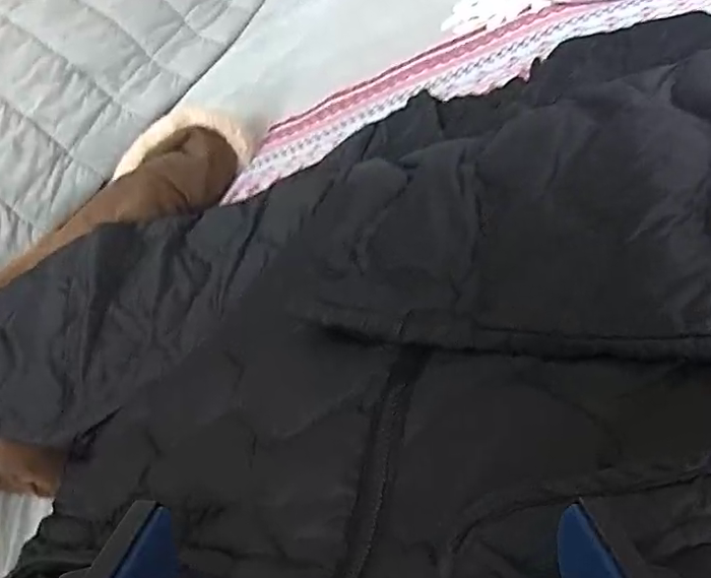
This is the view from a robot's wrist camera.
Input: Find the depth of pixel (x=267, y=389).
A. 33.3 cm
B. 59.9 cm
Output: A. 33.3 cm
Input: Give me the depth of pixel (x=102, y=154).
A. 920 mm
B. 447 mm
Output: A. 920 mm
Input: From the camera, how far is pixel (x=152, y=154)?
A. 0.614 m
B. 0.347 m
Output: A. 0.614 m
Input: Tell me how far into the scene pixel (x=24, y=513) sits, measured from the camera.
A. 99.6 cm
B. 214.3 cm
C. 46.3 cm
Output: C. 46.3 cm
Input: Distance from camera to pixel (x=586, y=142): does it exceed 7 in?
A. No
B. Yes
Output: B. Yes
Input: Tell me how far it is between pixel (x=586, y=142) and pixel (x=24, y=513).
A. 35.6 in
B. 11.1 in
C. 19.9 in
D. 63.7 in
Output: C. 19.9 in
